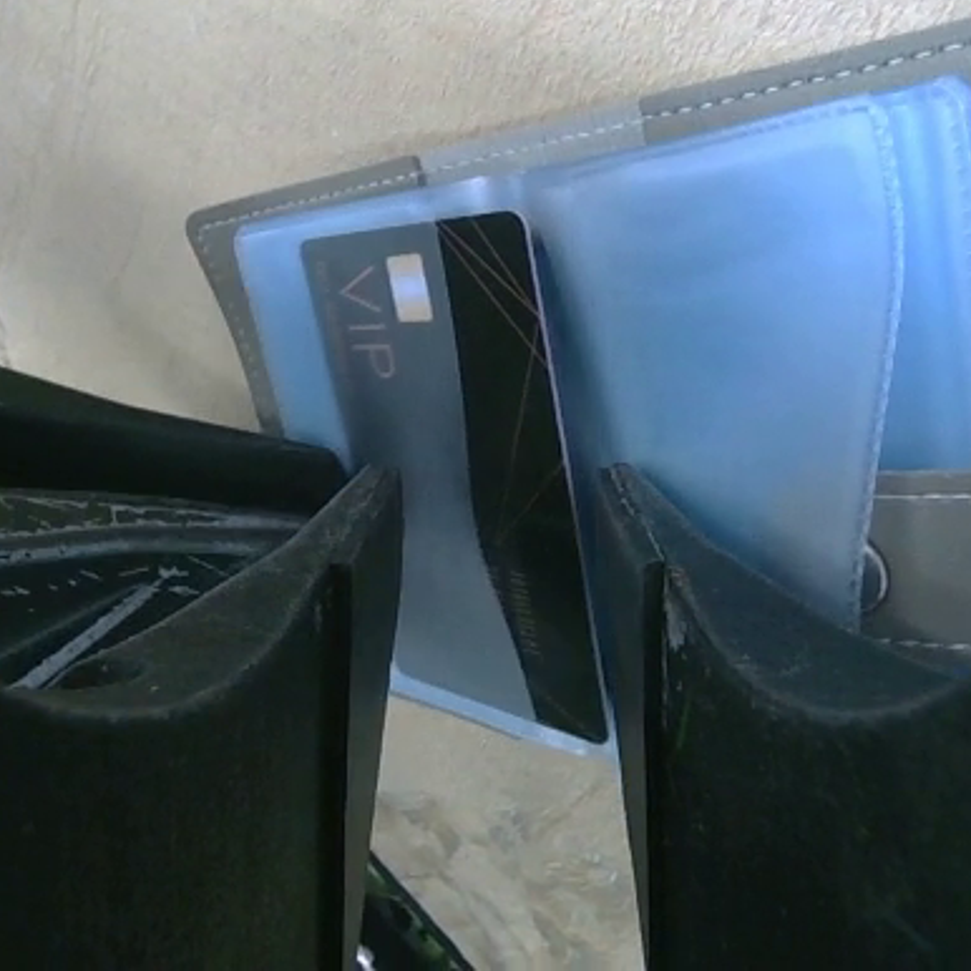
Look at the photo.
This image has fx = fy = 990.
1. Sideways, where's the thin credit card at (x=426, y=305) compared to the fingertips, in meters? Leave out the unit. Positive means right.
-0.012
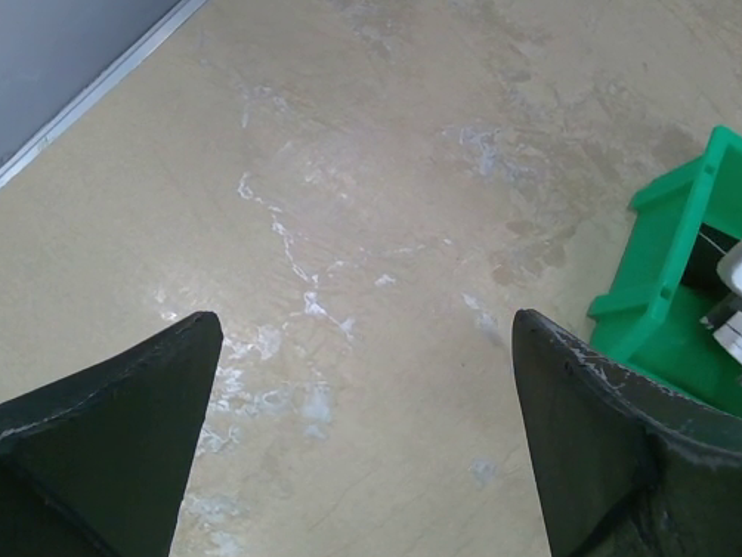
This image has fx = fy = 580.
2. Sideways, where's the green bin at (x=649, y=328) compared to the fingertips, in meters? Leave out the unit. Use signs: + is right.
0.154
